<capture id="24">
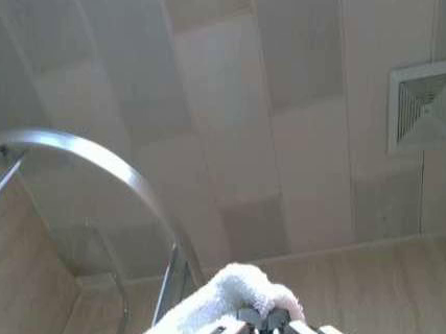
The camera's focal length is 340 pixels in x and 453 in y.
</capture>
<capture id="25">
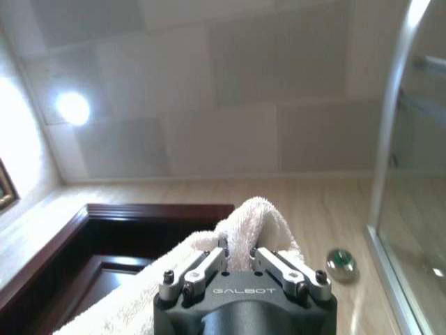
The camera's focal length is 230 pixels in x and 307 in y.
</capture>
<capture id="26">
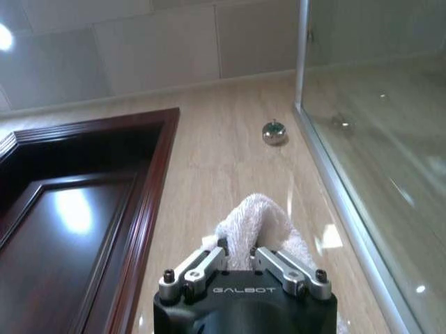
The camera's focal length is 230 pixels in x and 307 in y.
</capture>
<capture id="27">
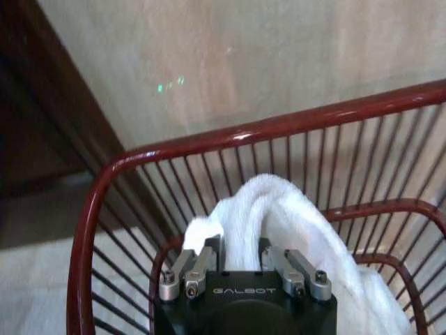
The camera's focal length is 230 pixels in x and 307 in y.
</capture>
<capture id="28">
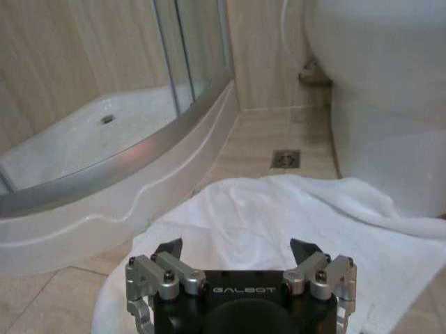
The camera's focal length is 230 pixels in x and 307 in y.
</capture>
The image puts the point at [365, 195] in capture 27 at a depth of thirty-four centimetres.
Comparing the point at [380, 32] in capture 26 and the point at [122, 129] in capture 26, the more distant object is the point at [122, 129] in capture 26.
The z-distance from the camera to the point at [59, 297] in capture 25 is ninety-seven centimetres.
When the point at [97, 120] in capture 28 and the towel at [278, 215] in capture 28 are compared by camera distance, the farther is the point at [97, 120] in capture 28.
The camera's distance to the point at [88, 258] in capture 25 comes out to one hundred twelve centimetres.
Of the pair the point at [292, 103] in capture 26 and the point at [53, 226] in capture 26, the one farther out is the point at [292, 103] in capture 26.
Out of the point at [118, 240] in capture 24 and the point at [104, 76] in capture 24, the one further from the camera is the point at [118, 240] in capture 24.
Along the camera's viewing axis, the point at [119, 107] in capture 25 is one hundred twenty-six centimetres out.
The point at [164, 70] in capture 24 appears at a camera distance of one hundred thirty-seven centimetres.
